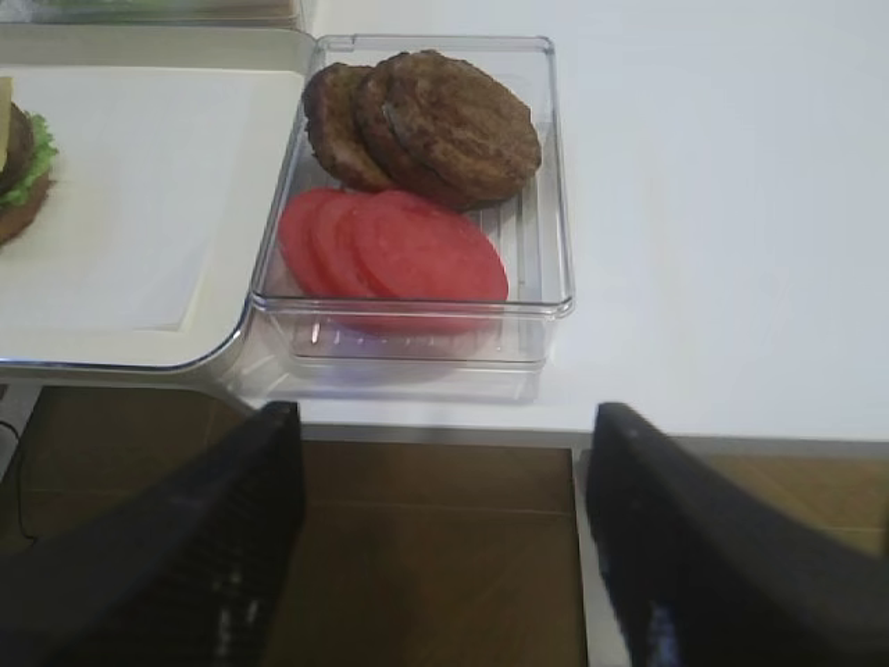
Q: What's the offset between my fingertips and the cheese located at (4, 79), per axis of my own frame (centimetres)?
A: left by 23.4 centimeters; up by 4.9 centimeters; forward by 28.1 centimeters
